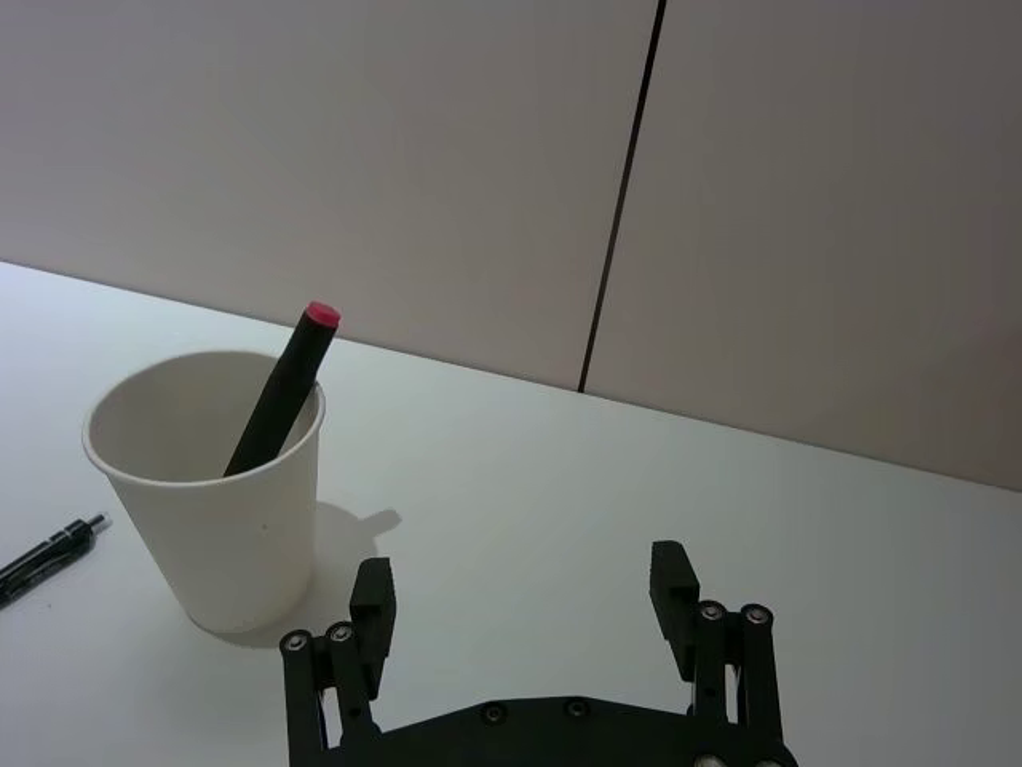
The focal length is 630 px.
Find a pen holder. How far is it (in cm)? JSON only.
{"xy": [229, 539], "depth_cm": 26.5}
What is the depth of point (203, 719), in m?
0.278
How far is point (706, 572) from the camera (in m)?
0.371
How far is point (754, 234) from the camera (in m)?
0.389
